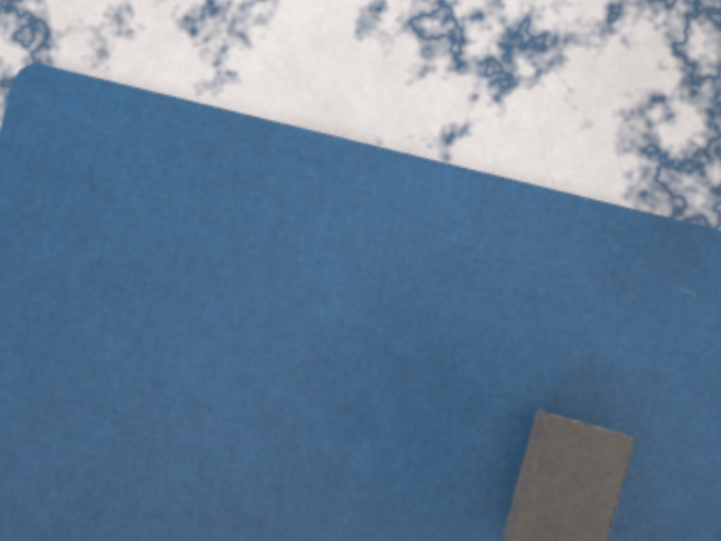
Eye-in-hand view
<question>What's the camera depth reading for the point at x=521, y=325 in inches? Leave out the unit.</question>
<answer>7.9</answer>
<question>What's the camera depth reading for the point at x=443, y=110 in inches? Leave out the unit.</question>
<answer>8.7</answer>
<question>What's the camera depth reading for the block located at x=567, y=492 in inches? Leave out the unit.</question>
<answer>6.6</answer>
